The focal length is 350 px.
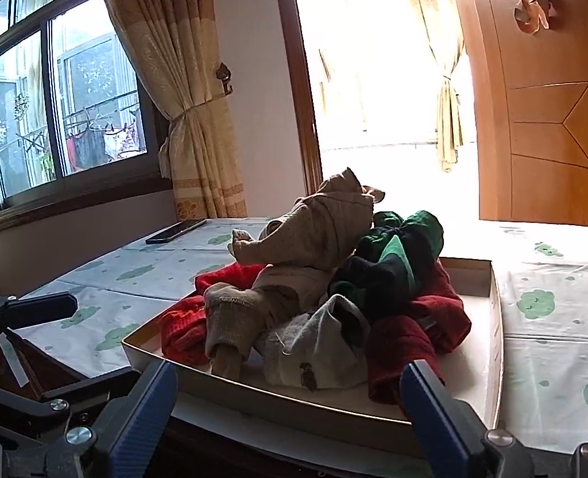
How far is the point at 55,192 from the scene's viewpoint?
1.468 meters

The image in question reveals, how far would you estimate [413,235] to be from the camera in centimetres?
32.0

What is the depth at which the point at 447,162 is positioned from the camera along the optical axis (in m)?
2.578

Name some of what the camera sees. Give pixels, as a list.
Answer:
- drawer (283, 392)
- window (54, 122)

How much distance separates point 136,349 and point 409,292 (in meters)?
0.246

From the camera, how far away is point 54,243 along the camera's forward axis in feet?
4.595

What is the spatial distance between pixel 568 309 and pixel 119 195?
4.781ft

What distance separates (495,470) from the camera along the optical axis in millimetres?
58

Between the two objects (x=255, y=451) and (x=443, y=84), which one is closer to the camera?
(x=255, y=451)

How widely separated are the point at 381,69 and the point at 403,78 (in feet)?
0.599

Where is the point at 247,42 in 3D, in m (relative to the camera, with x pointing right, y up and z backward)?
(-0.170, 0.749, -1.197)

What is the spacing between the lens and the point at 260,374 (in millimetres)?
270

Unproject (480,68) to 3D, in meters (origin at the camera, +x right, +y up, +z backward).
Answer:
(0.720, 0.674, -1.133)

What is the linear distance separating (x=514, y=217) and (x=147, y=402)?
1.331 metres

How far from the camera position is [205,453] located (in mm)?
209

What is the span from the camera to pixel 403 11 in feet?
7.268

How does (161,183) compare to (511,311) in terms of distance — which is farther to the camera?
(161,183)

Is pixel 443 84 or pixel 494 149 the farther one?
pixel 443 84
